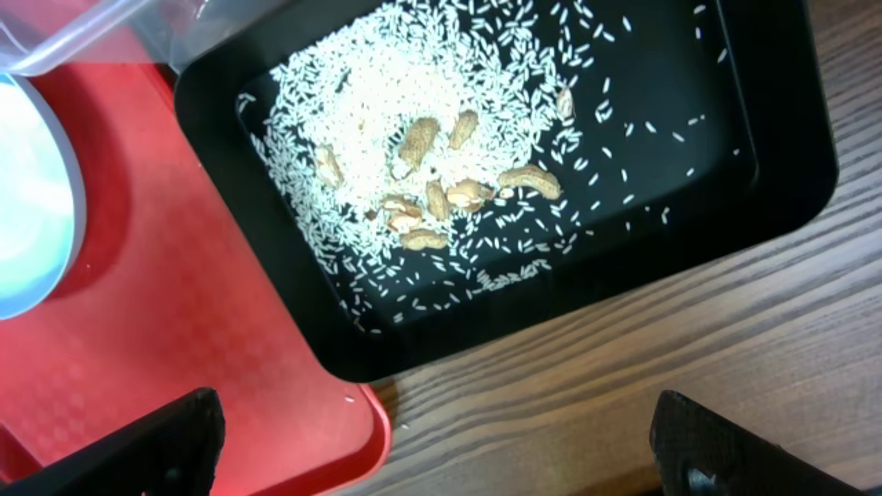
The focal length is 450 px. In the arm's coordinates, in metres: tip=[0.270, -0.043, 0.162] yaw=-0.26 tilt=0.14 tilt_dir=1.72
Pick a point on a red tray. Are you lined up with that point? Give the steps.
Red tray: pixel (160, 323)
Where the gripper would land: (455, 222)
Error right in the picture ≈ -0.195 m
Error up in the picture ≈ -0.075 m
Picture right, in the arm's axes = (cos(yaw), sin(yaw)) = (cos(-0.26), sin(-0.26)) = (0.966, -0.257)
Picture up, in the arm's axes = (-sin(yaw), cos(yaw)) = (0.257, 0.966)
Move = error right × picture right + error up × picture up = -0.195 × (0.966, -0.257) + (-0.075) × (0.257, 0.966) = (-0.208, -0.022) m
Target = tip + move = (0.270, -0.043) + (-0.208, -0.022) = (0.062, -0.065) m
Length of the move = √((-0.208)² + (-0.022)²) = 0.209 m
Lined up (within 0.02 m)? 0.209 ≥ 0.02, so no
